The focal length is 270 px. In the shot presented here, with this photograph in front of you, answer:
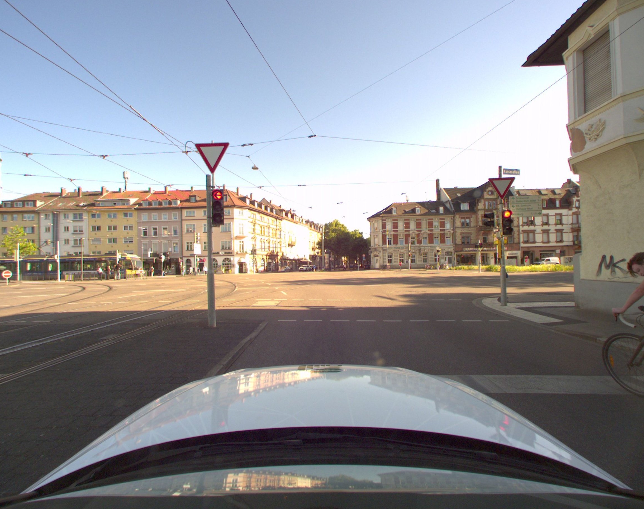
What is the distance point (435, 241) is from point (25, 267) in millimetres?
72259

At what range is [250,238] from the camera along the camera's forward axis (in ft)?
198

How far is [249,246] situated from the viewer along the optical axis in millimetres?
59860

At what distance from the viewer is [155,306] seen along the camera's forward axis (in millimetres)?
9447

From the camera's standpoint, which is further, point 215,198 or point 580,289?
point 580,289

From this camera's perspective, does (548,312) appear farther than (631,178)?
Yes

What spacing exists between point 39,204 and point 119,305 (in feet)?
248

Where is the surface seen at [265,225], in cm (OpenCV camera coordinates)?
(-1427, -706, 6726)

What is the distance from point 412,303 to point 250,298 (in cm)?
637

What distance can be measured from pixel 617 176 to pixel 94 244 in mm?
75826

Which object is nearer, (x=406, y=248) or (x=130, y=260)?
(x=130, y=260)

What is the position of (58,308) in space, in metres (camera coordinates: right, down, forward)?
(-9.38, 1.90, 9.38)

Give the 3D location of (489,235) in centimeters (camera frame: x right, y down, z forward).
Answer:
(3489, -387, 5758)

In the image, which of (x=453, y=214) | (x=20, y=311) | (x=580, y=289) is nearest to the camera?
(x=580, y=289)

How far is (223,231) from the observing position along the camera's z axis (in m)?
57.8

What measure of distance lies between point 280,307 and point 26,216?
264ft

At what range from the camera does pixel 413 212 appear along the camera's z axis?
5874 centimetres

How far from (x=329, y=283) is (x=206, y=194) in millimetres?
12951

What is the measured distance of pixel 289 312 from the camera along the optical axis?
810 centimetres

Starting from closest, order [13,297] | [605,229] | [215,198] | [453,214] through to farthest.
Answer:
[215,198] < [605,229] < [13,297] < [453,214]

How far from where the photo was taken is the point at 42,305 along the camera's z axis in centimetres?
1038

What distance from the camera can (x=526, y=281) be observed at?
18.0 m

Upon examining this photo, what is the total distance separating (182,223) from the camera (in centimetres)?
5783
